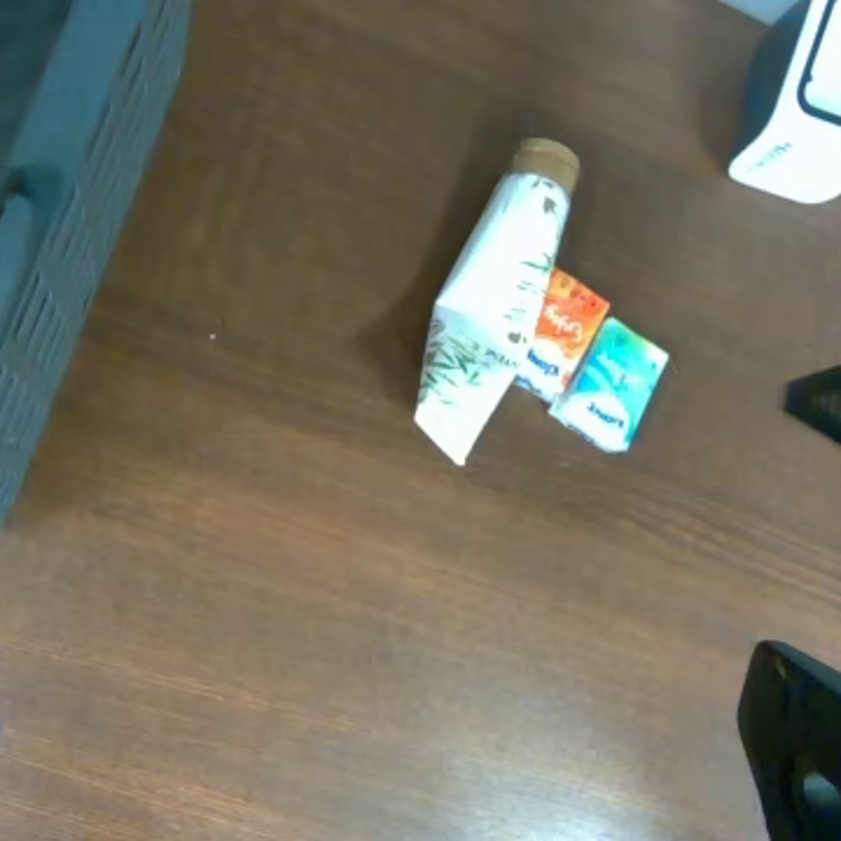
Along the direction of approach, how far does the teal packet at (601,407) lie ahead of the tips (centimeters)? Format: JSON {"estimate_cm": 37.2}
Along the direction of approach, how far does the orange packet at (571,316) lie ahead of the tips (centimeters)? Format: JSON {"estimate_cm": 40.4}
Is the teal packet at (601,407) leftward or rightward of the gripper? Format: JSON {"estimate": "right"}
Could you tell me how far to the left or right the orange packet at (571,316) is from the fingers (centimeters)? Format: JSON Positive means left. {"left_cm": -12.7}
